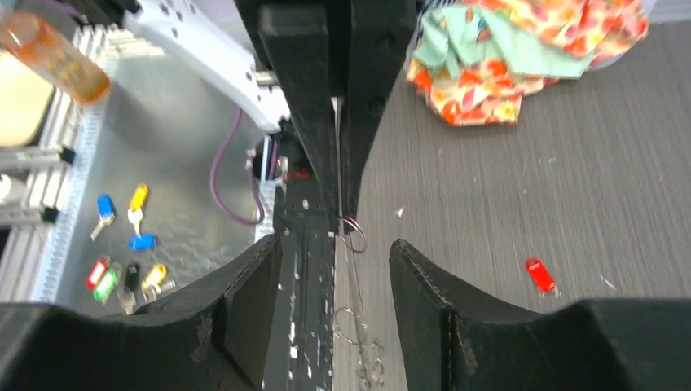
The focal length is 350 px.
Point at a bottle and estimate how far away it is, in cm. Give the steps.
Pixel: (32, 41)
Edges: (36, 73), (63, 36)
Size in pixels = √((63 − 36)² + (73 − 36)²) = 46 px
Actual size ≈ 7.7 cm
Depth = focal length × actual size / size in pixels = 350 × 7.7 / 46 = 58.6 cm
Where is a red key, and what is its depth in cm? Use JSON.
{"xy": [539, 272], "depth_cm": 48.3}
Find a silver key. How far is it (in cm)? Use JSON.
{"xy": [104, 221], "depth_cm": 60.6}
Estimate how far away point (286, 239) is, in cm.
55.0
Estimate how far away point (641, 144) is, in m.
0.523
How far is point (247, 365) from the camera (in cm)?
9.5
